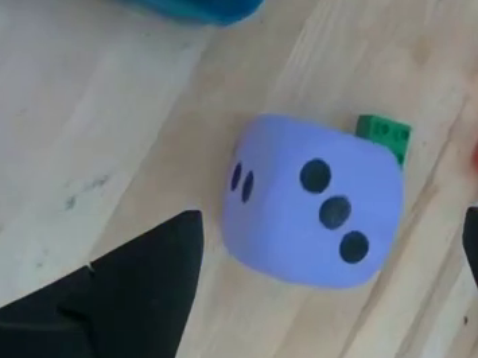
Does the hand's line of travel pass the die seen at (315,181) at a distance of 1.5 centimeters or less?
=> no
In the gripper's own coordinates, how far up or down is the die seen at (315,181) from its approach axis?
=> 3 centimeters down
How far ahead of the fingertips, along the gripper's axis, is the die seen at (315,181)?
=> 9 centimeters
